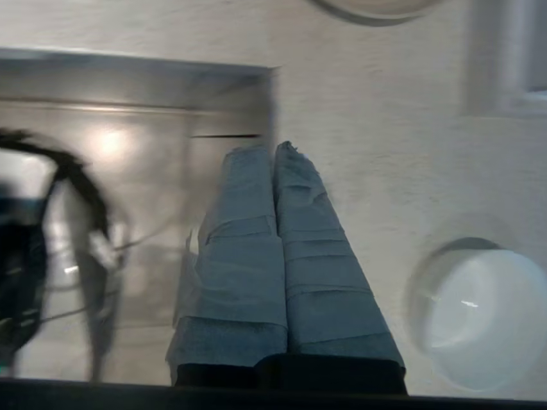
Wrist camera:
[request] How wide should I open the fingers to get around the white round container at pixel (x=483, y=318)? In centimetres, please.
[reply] 12.1 centimetres.
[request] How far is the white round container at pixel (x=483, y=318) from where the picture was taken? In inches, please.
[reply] 14.9 inches.
